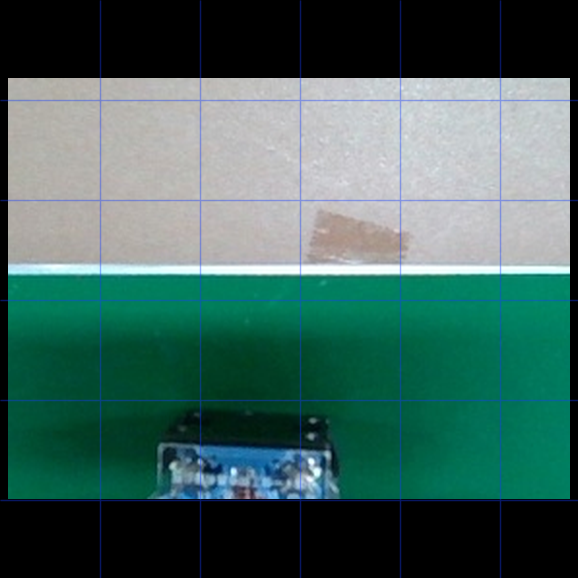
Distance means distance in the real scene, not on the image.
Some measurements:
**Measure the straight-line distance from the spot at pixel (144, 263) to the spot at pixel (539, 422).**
~13.0 centimeters

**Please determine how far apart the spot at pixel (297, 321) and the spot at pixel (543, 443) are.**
~6.1 centimeters

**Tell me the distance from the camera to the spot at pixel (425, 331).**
~16.2 centimeters

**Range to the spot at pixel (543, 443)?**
~16.1 centimeters

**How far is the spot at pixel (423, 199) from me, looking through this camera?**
~22.9 centimeters

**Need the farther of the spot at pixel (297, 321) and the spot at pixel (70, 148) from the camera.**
The spot at pixel (70, 148)

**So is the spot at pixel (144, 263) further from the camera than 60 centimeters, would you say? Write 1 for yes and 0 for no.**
0

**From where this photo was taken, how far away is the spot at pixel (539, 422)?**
~16.1 centimeters

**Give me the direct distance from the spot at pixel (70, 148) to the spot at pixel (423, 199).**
~10.8 centimeters

